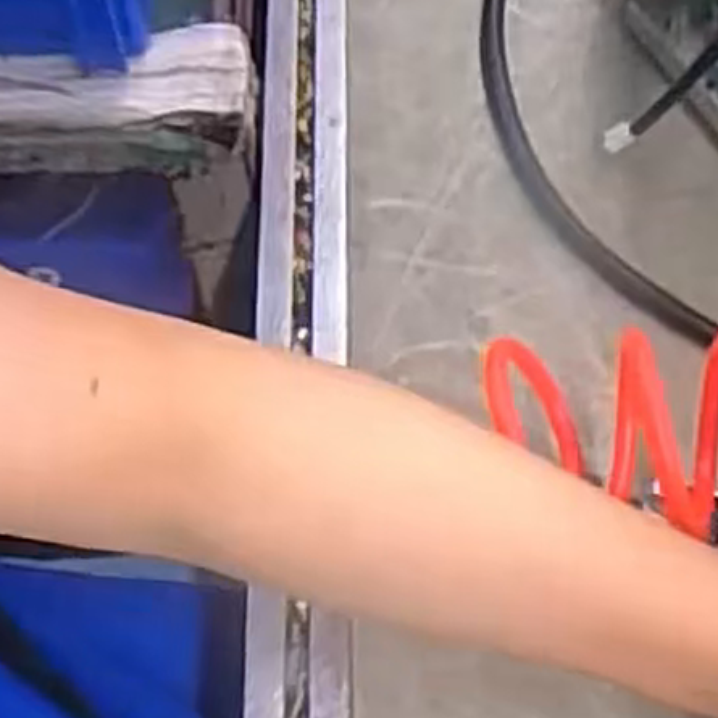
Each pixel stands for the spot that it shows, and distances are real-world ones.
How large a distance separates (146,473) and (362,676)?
6.18 inches

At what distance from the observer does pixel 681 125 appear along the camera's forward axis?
551mm

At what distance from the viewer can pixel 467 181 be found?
0.55 m

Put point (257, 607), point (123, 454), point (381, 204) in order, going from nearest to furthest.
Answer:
point (123, 454), point (257, 607), point (381, 204)

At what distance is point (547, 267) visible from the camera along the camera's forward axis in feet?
1.75

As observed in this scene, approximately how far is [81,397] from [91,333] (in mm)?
21

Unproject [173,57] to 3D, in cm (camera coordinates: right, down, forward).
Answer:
(-8.6, -13.9, 55.4)

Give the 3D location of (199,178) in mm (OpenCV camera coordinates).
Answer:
(-76, -86, 572)

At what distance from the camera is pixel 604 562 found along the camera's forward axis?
342 millimetres

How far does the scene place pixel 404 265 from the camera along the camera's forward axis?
20.97 inches

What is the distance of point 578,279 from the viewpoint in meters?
0.53

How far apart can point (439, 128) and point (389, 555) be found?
0.27 m

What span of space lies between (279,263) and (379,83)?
11.2 cm

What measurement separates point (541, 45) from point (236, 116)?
0.16 m

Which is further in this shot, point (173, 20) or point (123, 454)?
point (173, 20)

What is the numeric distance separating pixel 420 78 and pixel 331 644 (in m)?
0.27

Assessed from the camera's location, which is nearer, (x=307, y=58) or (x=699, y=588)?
(x=699, y=588)

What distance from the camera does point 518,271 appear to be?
0.53 metres

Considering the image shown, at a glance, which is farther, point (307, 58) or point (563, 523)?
point (307, 58)

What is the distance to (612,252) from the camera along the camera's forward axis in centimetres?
53.4

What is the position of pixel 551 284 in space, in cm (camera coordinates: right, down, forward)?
(8.4, -3.3, 52.8)

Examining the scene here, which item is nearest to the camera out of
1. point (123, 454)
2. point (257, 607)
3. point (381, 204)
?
point (123, 454)

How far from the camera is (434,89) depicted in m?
0.57
